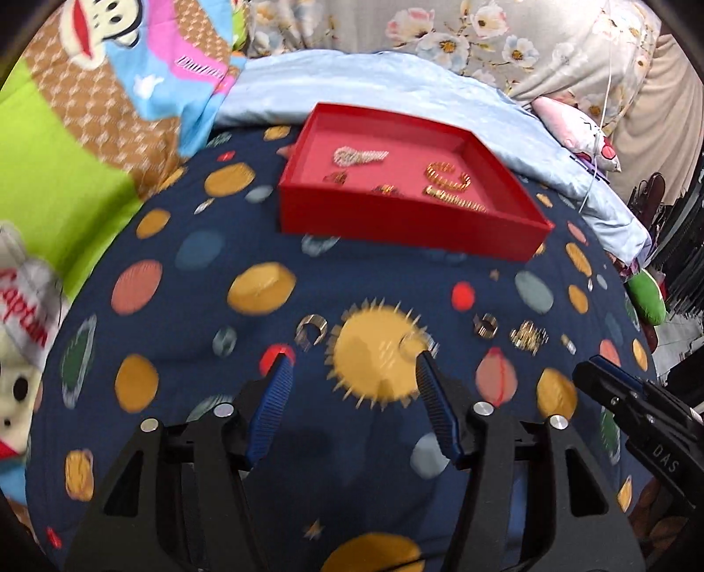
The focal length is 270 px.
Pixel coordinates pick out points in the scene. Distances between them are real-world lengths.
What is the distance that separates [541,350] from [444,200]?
0.605ft

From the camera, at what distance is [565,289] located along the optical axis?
0.227 metres

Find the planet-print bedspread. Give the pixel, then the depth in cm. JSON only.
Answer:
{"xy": [185, 317], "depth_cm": 15.5}

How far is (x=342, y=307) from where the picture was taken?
0.179 m

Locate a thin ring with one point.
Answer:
[414, 344]

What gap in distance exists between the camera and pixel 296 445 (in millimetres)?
123

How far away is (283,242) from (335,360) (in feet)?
0.341

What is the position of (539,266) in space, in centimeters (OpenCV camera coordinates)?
(20.0, -2.1, 24.0)

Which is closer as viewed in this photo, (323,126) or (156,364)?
(156,364)

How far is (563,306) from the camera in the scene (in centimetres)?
21.1

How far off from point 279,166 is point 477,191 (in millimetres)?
248

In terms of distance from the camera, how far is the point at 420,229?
20.6 cm

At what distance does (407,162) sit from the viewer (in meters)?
0.325

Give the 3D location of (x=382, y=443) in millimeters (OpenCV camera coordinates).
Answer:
(17, 86, 130)

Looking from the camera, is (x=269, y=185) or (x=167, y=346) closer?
(x=167, y=346)

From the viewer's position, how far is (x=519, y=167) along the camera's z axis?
0.382m

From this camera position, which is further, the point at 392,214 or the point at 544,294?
the point at 544,294

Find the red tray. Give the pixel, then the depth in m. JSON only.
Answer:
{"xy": [409, 229], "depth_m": 0.207}

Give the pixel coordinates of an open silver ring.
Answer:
(310, 331)

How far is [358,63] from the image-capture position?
718 millimetres

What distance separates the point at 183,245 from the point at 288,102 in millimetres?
295
